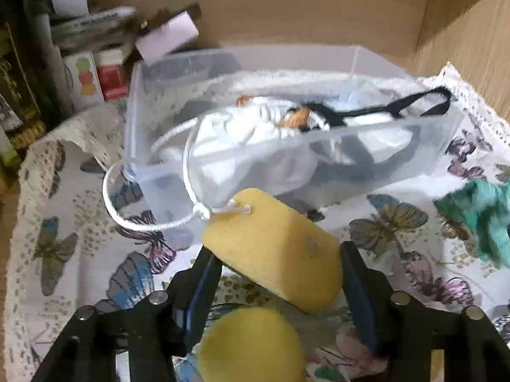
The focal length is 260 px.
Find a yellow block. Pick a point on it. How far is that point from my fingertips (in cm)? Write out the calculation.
Where the fingertips would meet: at (279, 249), depth ≈ 13.1 cm
Yellow block: at (271, 245), depth ≈ 10.7 cm
Ahead = object depth - fingertip depth = 10.7 - 13.1 = -2.4 cm
Right of the fingertips ≈ -0.3 cm
Down from the fingertips ≈ -0.8 cm
Distance = sqrt(ahead^2 + right^2 + down^2) = sqrt((-2.4)^2 + (-0.3)^2 + (-0.8)^2) = 2.5 cm
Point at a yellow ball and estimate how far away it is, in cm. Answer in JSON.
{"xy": [250, 353], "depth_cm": 8.8}
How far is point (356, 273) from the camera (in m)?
0.092
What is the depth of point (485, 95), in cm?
32.4
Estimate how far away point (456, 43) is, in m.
0.347
